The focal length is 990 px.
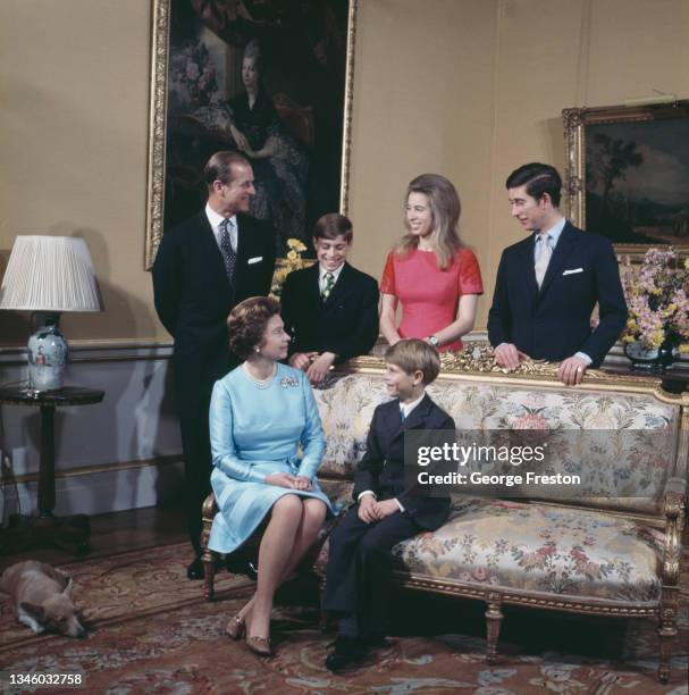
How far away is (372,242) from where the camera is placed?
7223 millimetres

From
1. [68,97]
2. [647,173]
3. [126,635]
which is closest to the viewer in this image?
[126,635]

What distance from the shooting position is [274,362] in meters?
4.14

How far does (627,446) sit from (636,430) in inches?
3.0

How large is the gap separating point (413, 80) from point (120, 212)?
272 centimetres

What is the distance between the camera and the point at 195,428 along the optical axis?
4660 millimetres

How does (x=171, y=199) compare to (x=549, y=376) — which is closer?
(x=549, y=376)

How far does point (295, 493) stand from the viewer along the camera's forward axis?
3840 millimetres

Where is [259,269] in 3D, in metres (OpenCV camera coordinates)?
(-0.41, -0.38, 4.78)

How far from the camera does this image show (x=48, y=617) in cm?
375

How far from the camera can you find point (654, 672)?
356cm

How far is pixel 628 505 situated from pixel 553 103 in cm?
413

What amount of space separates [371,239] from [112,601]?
373cm

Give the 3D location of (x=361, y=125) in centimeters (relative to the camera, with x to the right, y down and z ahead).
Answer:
(12, -159, 708)

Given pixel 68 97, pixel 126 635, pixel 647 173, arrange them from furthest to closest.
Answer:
pixel 647 173
pixel 68 97
pixel 126 635

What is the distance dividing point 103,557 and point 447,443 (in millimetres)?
2028

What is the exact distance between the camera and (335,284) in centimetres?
462

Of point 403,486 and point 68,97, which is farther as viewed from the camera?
point 68,97

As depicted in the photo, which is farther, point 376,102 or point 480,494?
point 376,102

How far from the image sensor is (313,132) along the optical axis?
676 centimetres

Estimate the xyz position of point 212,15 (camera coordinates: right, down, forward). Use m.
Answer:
(-0.81, -2.03, 6.04)

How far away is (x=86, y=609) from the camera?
4.12 meters

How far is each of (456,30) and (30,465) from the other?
4.56 meters
